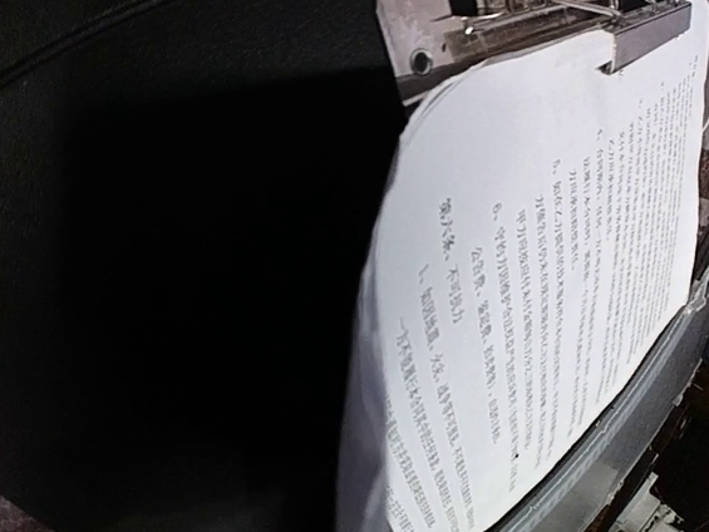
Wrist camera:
> Find the distance between the spot at (421, 241) and the camera. Use m.
0.08 metres.
> Would you say the spot at (64, 251) sits under 0.11 metres away from the camera? Reply YES or NO.
YES.
> how far away is the spot at (82, 437) from the camera in this shot
Use m.
0.06 metres.
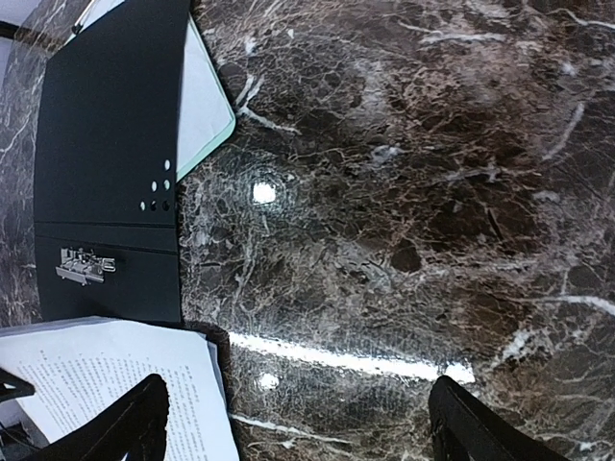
> Find the distance between the spot at (21, 339) and the camera. Use m.
0.25 metres.
> Would you say the spot at (509, 55) sits under 0.2 metres away from the camera? Reply YES or NO.
YES.
> how far away is the spot at (264, 279) from the camera in this shot
Use m.
0.20 metres.
